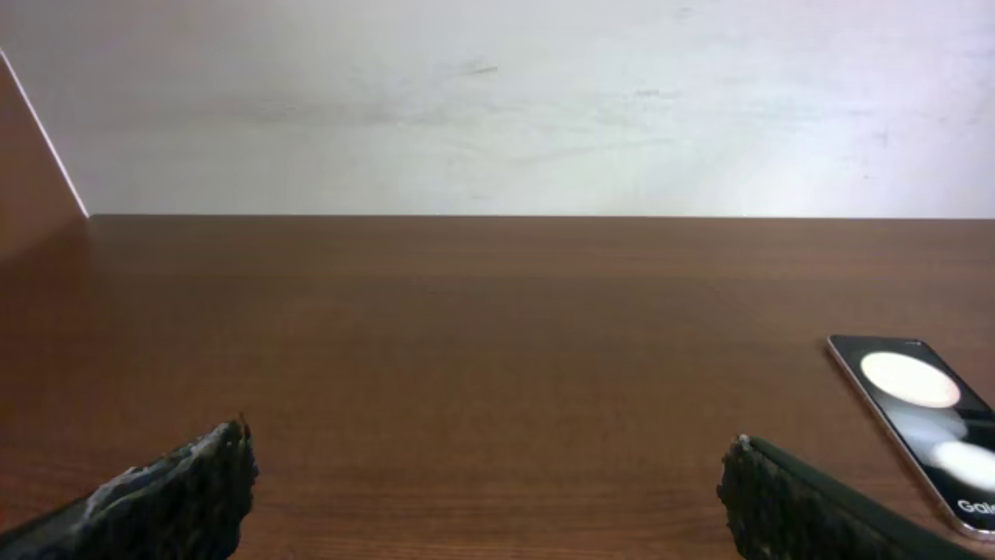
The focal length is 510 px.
The lateral move that lines the hand up with the phone is 28.3 cm right.
Projected onto the approach axis, the distance from the fingertips to the phone comes to 17.9 cm.
